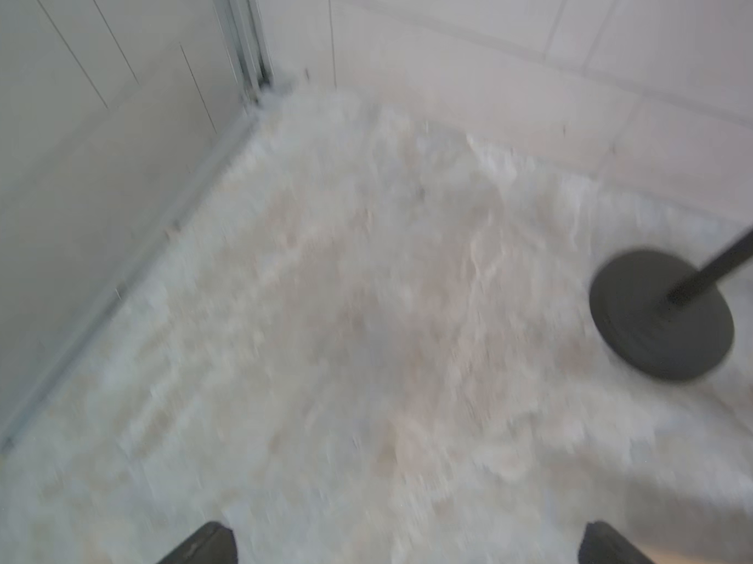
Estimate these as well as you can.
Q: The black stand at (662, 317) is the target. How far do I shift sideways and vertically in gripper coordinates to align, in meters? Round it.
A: The gripper should go 0.20m right and 0.04m down.
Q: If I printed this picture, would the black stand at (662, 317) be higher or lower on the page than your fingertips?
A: In the picture, the black stand at (662, 317) appears higher than the fingertips.
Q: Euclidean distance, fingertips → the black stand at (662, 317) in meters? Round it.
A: Looks like 0.28m.
